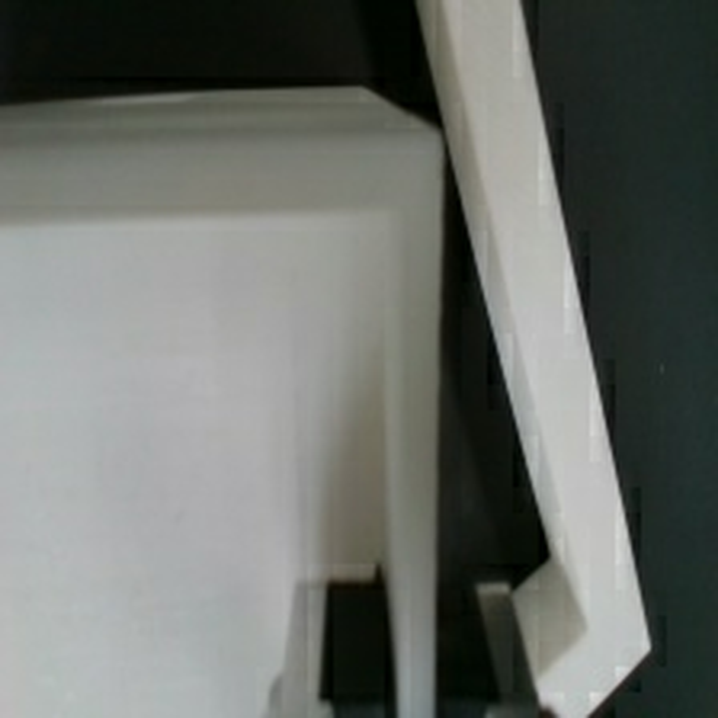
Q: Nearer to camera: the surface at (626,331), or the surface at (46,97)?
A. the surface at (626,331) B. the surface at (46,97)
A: B.
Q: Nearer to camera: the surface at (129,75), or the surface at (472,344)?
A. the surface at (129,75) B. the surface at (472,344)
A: A.
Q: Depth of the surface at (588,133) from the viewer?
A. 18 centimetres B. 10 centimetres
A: A.
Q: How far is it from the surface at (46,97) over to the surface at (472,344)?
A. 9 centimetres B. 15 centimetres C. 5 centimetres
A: B.
